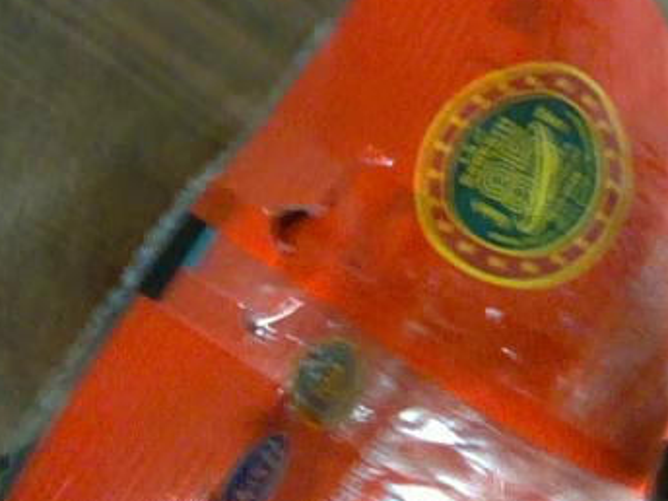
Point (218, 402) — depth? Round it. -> around 8 centimetres
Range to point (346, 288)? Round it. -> around 9 centimetres
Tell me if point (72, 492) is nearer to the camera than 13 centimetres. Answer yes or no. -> yes
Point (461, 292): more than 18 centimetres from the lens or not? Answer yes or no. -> no
